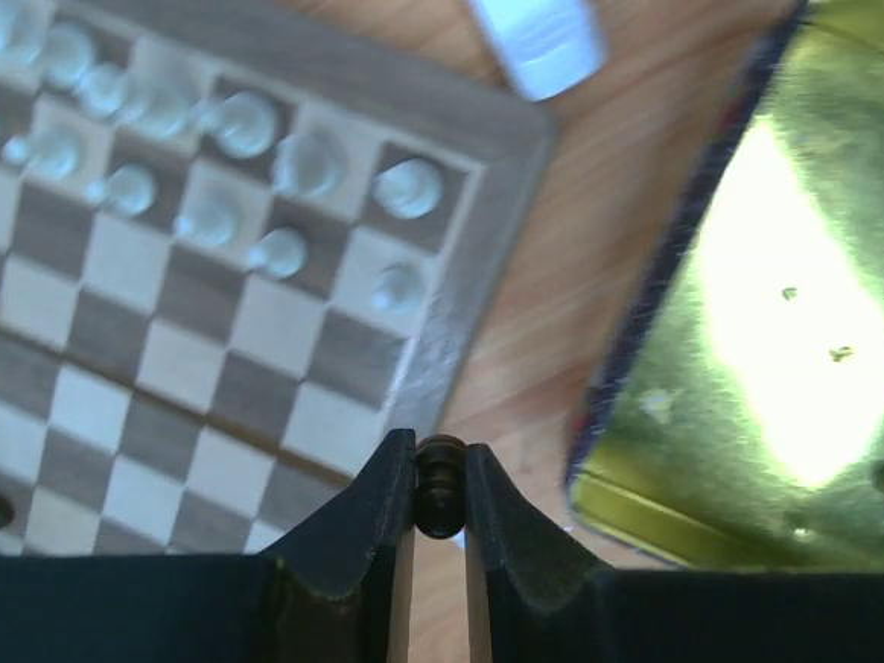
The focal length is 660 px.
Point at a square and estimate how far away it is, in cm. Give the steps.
Position in the image: (282, 315)
Endpoints: (238, 311), (316, 340)
Size in pixels = sqrt((316 - 238)^2 + (340 - 311)^2) = 83 px
True size ≈ 3.1 cm
Depth = focal length * true size / size in pixels = 660 * 3.1 / 83 = 24.7 cm
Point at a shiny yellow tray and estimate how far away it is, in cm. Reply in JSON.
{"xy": [864, 335], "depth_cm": 22.6}
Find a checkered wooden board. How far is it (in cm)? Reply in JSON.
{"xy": [70, 361], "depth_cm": 25.2}
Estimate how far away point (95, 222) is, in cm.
23.6
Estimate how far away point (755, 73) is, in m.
0.180
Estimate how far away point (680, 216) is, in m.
0.200
